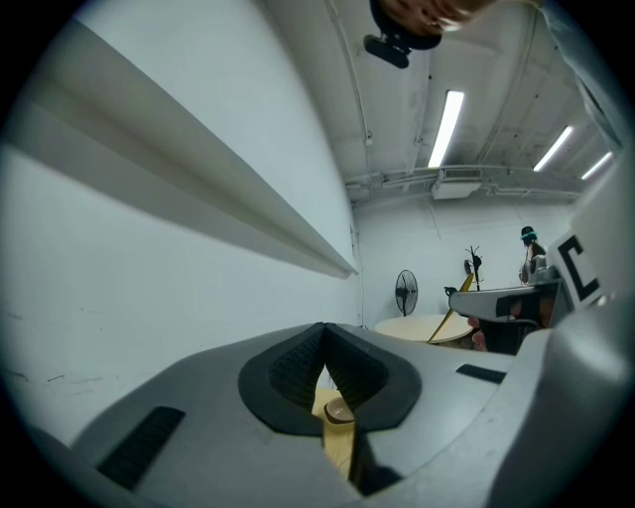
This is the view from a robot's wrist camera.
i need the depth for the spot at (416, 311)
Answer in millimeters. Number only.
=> 2568
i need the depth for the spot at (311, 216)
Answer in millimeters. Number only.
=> 715
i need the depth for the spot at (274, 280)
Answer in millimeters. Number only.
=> 639
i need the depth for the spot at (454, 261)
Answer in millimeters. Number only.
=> 2529
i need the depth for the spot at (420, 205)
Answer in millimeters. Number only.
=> 3007
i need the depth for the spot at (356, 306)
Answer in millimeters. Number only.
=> 2858
